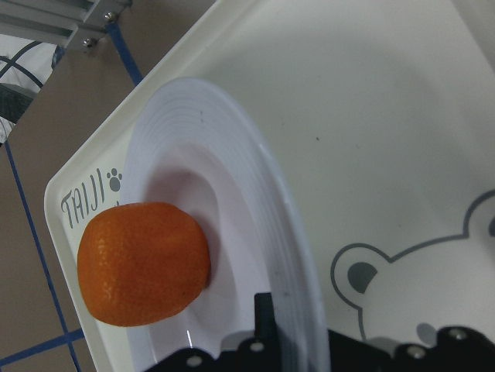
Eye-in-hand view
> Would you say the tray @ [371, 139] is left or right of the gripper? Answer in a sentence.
Horizontally, the tray @ [371, 139] is offset from the gripper to the right.
